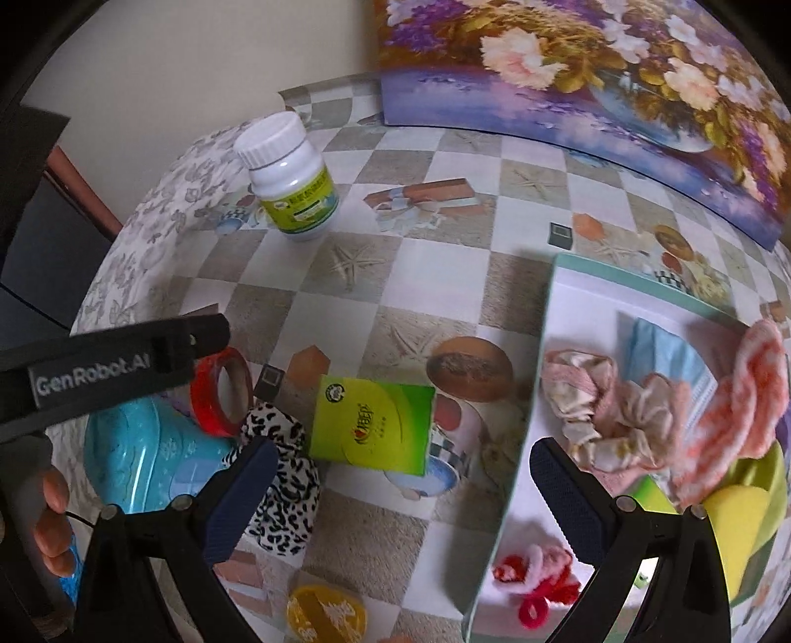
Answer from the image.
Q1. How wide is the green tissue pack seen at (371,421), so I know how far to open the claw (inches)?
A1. 2.4 in

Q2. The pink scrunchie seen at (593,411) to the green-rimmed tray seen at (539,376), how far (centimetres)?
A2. 3.8 cm

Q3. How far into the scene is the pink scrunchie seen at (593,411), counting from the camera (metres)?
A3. 0.135 m

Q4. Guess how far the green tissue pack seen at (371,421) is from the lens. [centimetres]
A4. 15.2 cm

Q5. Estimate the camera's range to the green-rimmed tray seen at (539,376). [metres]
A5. 0.141 m

